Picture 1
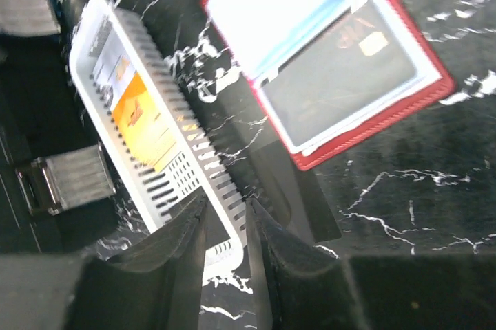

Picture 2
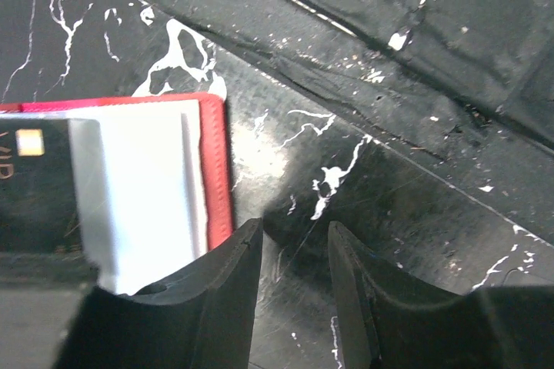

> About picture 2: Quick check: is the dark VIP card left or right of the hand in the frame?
Left.
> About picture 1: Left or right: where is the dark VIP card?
Right.
